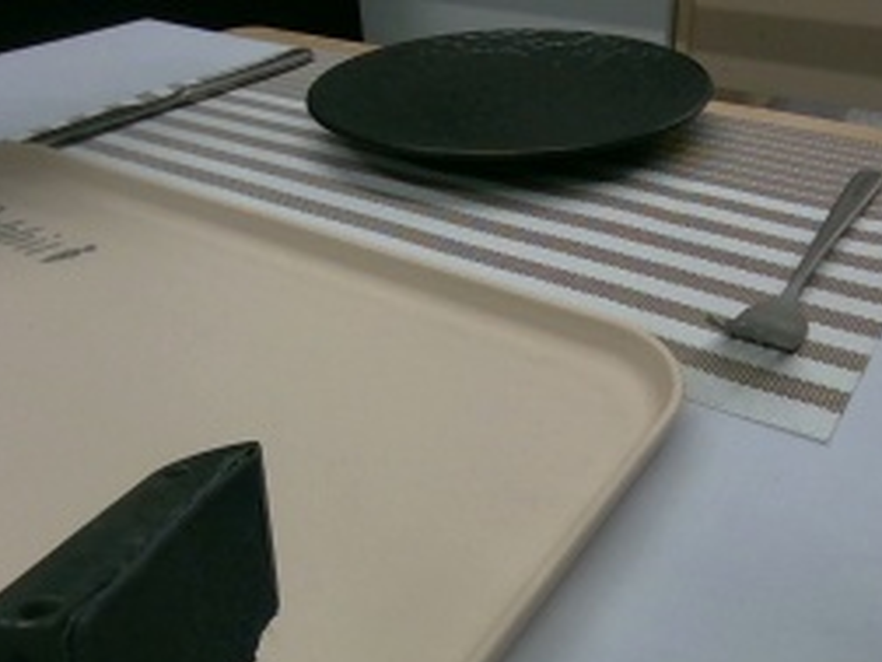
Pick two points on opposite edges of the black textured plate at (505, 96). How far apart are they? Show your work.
True size ~ 20.1 cm
Opposite edges: (309, 96), (708, 96)
Size in the image = 708 - 309 = 399 px
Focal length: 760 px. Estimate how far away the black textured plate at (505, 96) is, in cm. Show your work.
Distance from the camera = focal length * true size / size in the image = 760 * 20.1 / 399 = 38.3 cm
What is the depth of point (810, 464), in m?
0.206
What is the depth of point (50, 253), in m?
0.301
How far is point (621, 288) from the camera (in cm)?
27.6
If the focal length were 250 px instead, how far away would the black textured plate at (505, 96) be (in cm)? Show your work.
Distance from the camera = focal length * true size / size in the image = 250 * 20.1 / 399 = 12.6 cm
